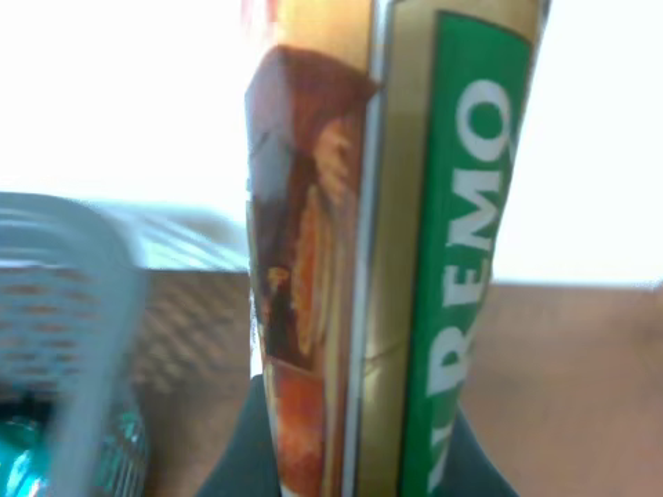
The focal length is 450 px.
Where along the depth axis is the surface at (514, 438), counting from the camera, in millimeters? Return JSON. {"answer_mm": 477}
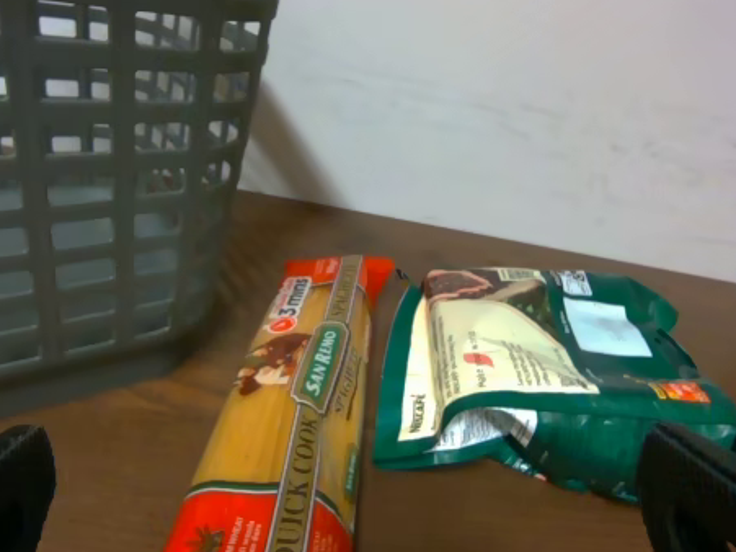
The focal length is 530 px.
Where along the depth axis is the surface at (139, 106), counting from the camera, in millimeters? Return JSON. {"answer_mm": 220}
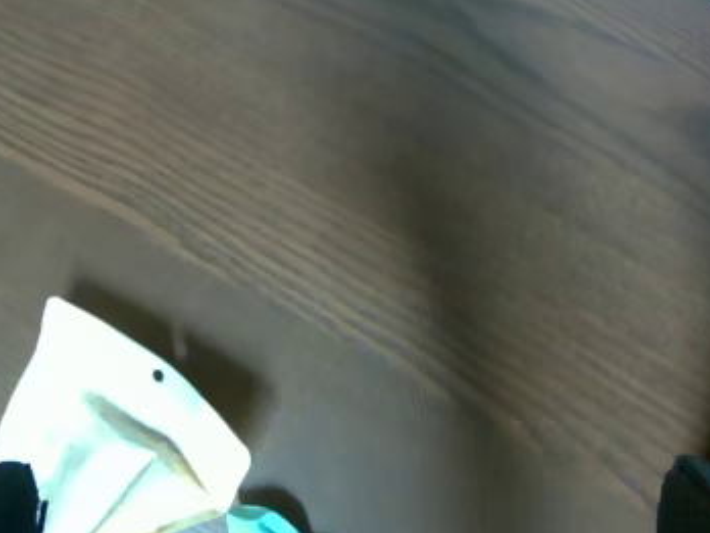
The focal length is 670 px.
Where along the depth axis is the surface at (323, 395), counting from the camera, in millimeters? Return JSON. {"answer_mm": 418}
